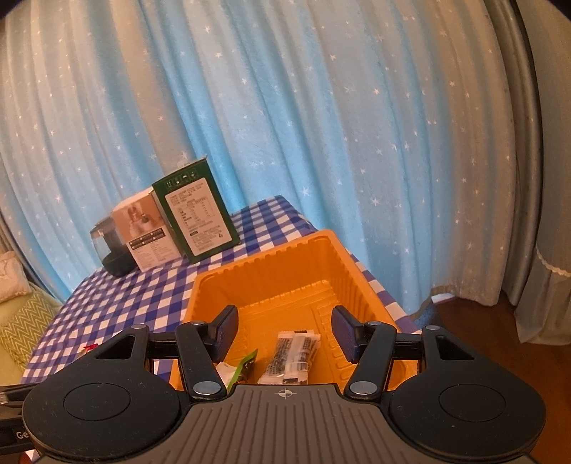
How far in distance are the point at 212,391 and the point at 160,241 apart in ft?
2.087

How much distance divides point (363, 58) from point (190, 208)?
2.083 feet

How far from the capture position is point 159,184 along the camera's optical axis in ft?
1.614

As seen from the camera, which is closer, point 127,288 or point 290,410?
point 290,410

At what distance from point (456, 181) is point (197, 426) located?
106.5 cm

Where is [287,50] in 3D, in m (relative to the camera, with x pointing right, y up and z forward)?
(0.010, 0.583, 0.637)

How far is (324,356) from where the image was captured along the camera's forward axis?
0.897 feet

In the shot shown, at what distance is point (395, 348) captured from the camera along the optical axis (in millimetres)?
84

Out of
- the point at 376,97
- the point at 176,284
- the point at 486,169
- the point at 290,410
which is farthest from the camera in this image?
the point at 486,169

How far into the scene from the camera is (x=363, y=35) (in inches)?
22.38

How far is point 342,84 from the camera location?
2.171ft

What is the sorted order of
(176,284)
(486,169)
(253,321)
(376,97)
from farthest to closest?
1. (486,169)
2. (376,97)
3. (176,284)
4. (253,321)

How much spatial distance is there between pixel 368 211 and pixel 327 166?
211mm

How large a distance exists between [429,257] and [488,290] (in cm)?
36.7

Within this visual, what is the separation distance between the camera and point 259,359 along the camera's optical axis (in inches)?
11.68

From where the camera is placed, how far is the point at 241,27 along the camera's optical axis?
1.969 feet

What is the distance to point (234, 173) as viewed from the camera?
0.826 m

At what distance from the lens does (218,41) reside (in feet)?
1.934

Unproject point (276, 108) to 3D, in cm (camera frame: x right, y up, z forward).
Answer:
(-2.5, 42.9, 75.0)

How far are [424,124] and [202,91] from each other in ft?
2.380

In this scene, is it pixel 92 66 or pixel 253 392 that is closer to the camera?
pixel 253 392

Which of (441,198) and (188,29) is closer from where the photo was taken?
(188,29)

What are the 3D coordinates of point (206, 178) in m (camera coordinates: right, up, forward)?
(-0.157, 0.139, 0.515)
